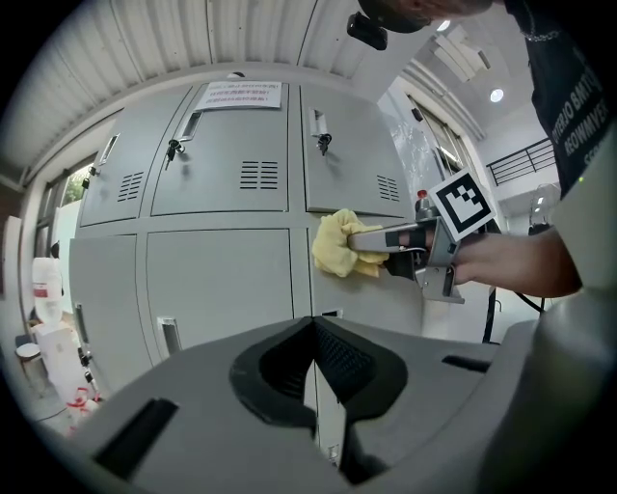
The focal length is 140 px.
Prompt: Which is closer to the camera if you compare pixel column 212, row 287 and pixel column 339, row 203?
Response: pixel column 212, row 287

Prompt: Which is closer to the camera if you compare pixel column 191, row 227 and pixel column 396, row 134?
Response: pixel column 191, row 227

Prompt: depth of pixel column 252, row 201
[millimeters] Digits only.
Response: 237

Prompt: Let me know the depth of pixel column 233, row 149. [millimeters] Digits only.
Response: 238

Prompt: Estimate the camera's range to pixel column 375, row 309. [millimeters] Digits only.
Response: 272

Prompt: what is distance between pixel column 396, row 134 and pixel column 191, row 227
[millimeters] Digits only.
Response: 796

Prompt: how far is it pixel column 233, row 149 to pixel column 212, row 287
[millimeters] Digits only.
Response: 259

